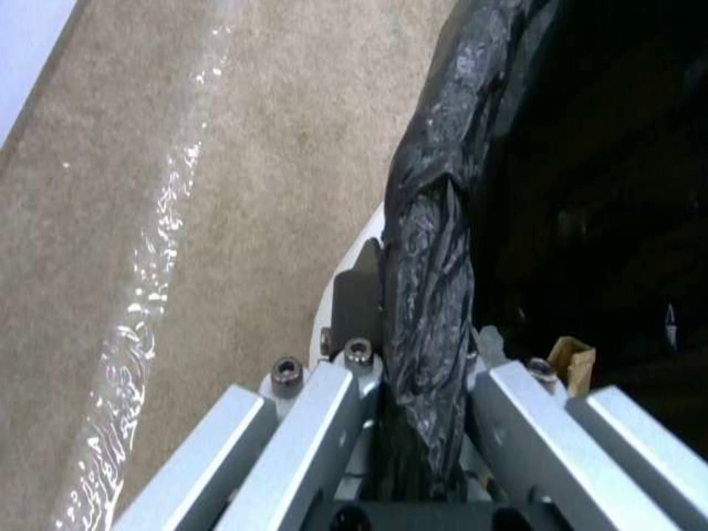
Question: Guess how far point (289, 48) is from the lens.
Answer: 20.1 in

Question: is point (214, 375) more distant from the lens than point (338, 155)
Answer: no

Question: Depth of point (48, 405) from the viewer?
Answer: 12.6 in

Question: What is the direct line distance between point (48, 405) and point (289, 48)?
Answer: 16.5 in

